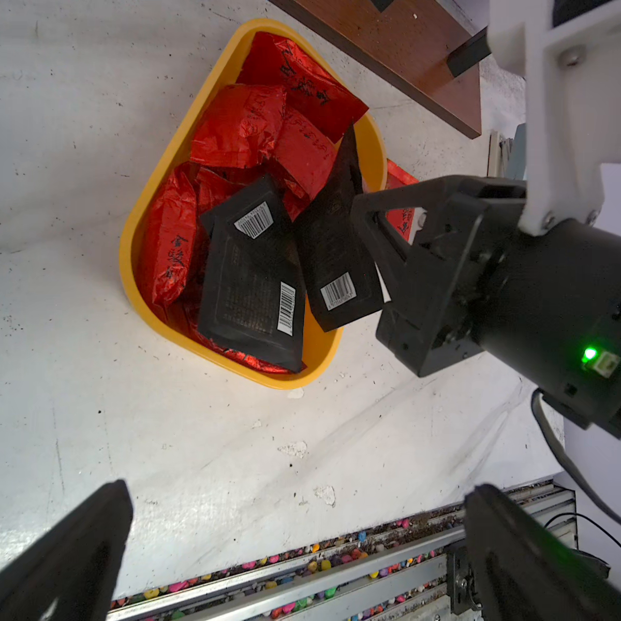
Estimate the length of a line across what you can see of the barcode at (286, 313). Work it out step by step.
Real span ≈ 3.4 cm
Opposite edges: (285, 332), (288, 285)
Span in pixels = √((288 - 285)² + (332 - 285)²) = 47 px
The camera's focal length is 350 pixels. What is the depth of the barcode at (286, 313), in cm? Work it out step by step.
Depth = focal length · real span / span in pixels = 350 · 3.4 / 47 = 25.3 cm
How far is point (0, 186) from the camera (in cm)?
21.1
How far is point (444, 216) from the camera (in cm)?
11.9
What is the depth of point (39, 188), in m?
0.223
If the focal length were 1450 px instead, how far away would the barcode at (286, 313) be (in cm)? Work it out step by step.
Depth = focal length · real span / span in pixels = 1450 · 3.4 / 47 = 104.9 cm
